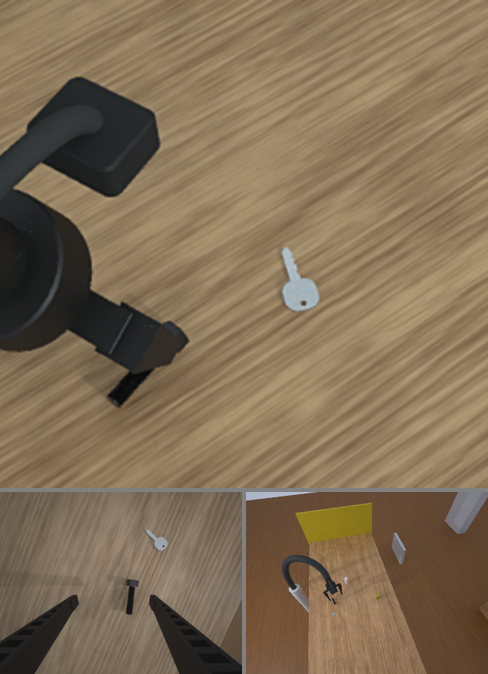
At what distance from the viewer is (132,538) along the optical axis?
0.589 feet

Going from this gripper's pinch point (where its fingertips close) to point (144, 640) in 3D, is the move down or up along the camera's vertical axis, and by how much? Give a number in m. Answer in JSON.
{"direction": "down", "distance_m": 0.087}

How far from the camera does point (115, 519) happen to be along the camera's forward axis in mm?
177

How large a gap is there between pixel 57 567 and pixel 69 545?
0.044 meters

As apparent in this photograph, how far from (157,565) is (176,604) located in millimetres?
82

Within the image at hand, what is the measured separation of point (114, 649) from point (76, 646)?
7.2cm

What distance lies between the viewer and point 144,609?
7.32 inches

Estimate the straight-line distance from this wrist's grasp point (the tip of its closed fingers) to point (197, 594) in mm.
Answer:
163

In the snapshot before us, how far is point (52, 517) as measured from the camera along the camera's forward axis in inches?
6.83

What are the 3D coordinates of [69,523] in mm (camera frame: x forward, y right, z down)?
(175, -91, -104)

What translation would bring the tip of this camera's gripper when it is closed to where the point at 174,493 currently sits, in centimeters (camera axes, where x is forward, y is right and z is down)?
(4.6, 10.6, -18.1)

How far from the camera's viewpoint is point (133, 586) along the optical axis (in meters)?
0.168

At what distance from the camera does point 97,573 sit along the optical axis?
18.0 centimetres

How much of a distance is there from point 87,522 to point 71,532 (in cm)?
3.4

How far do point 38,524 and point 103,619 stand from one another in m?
0.203

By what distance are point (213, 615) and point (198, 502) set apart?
0.690 feet

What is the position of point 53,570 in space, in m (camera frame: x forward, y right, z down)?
(0.177, -0.120, -0.023)

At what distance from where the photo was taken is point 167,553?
183 mm

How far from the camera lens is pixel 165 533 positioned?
18.1cm

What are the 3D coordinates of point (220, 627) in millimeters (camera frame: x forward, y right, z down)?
(192, 193, 87)

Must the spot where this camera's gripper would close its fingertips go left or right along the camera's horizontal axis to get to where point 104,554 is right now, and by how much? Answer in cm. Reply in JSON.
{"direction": "left", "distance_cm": 1.9}

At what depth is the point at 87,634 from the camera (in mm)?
185
